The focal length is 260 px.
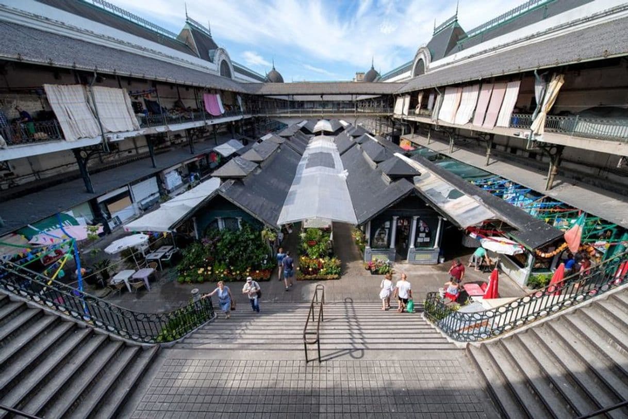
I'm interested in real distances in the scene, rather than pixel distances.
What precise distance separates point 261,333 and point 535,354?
22.3ft

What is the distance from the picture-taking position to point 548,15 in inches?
788

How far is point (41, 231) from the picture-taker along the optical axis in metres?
11.0

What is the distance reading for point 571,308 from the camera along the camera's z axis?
20.0ft

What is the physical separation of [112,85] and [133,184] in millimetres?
8576

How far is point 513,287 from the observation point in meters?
11.3

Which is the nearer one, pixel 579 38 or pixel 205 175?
pixel 579 38

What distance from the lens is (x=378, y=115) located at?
39.5m

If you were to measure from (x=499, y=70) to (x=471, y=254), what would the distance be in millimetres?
10973

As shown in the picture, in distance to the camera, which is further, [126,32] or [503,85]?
[126,32]

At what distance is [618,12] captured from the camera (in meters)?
13.6

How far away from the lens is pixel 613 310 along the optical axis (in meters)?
5.55

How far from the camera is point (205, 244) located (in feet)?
40.4

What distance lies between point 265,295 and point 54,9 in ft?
78.2

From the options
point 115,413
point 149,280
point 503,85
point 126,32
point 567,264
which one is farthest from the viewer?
point 126,32

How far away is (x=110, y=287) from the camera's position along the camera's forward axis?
11727 mm

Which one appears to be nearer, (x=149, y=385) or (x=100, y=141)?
(x=149, y=385)

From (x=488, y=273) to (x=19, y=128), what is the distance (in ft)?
71.4

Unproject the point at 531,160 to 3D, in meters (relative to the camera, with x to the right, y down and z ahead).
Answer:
(13.71, -3.11, 16.69)

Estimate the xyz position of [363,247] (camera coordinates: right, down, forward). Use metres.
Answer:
(2.57, 1.99, 13.69)

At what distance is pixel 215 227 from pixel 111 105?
402 inches

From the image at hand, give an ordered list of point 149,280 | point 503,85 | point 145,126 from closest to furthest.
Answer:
point 149,280 → point 503,85 → point 145,126

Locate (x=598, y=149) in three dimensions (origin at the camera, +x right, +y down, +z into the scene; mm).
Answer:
(10910, -2305, 10148)
